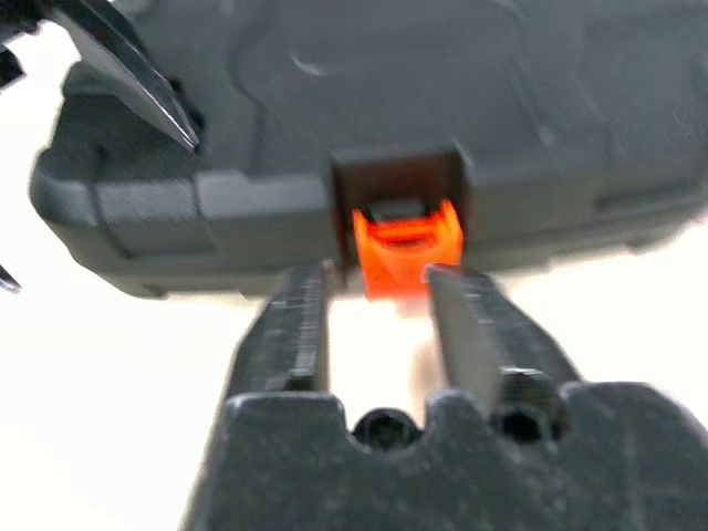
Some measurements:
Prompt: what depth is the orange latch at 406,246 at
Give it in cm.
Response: 13.1

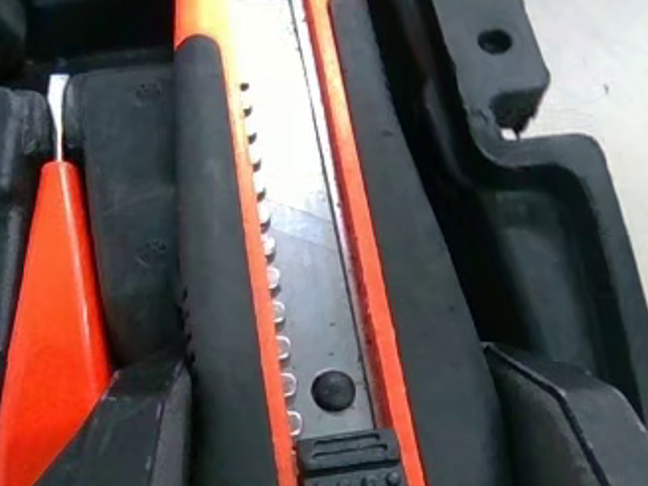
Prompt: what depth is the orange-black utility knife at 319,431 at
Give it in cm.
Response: 9.3

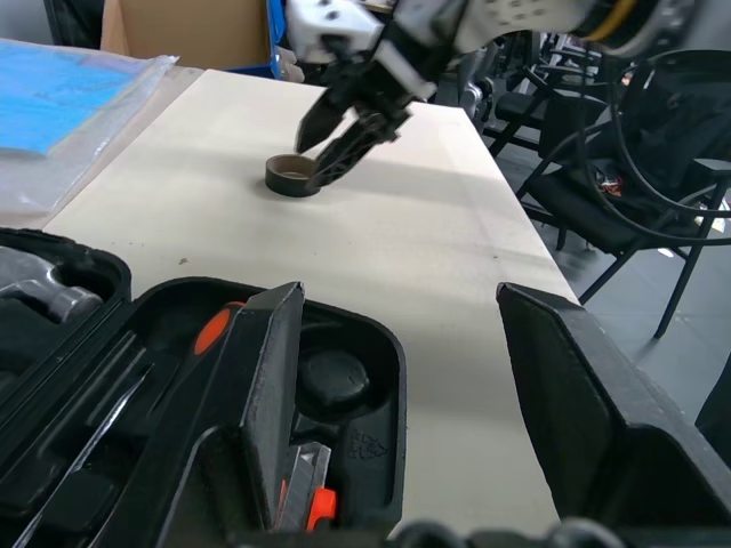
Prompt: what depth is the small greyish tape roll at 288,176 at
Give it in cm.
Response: 36.9

